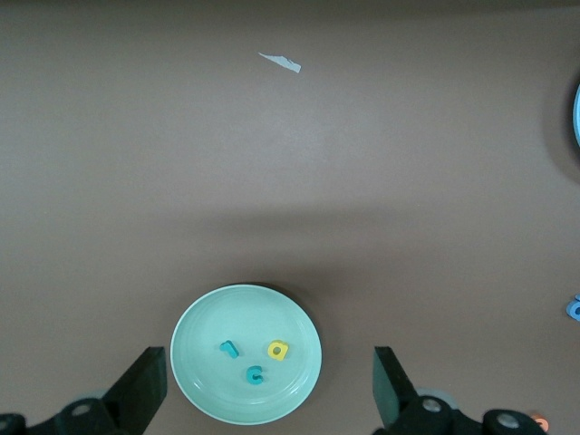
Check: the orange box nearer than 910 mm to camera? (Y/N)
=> I can't spot any orange box.
